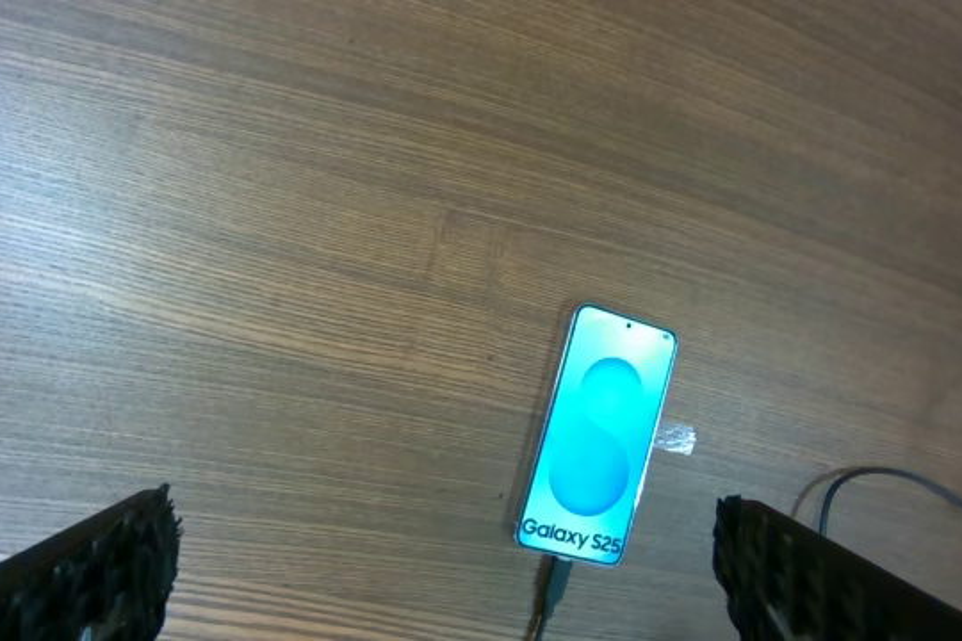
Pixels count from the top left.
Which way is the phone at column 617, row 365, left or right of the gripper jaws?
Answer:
right
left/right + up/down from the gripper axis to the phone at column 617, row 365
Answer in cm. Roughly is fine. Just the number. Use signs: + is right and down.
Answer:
10, 10
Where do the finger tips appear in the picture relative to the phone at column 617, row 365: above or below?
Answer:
below
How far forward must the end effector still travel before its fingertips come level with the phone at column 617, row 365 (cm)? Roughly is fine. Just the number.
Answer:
23
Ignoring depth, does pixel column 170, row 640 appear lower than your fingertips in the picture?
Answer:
yes
